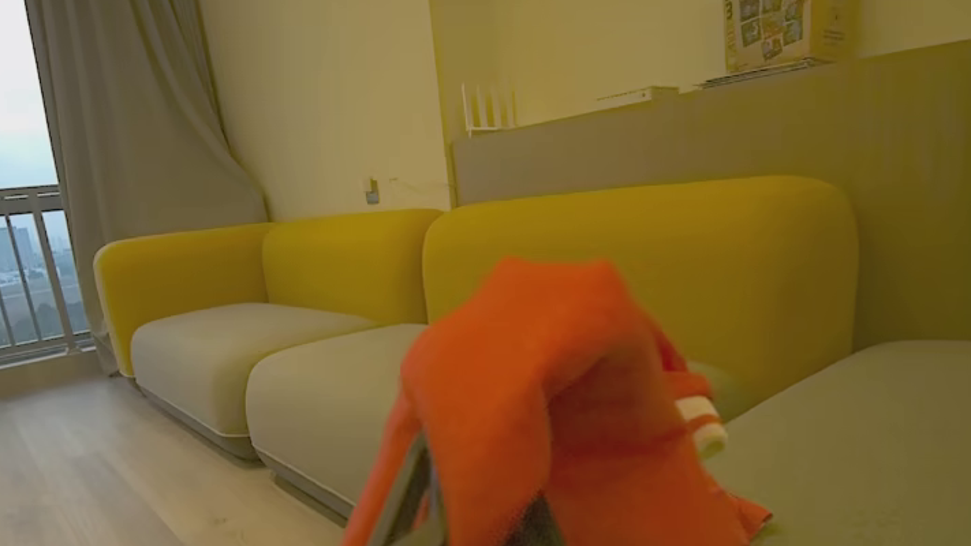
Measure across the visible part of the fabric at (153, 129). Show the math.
Real size: about 78.7 cm
Edge pixels: (55, 150), (219, 116)
Size in pixels = sqrt((219 - 55)^2 + (150 - 116)^2) = 167 px
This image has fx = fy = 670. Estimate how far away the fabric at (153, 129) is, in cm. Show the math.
Depth = focal length * real size / size in pixels = 670 * 78.7 / 167 = 315.7 cm
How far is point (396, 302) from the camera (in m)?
2.15
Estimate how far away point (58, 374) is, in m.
3.29
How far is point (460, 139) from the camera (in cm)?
221.1
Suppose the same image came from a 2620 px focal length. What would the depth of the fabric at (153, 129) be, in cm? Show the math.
Depth = focal length * real size / size in pixels = 2620 * 78.7 / 167 = 1234.7 cm
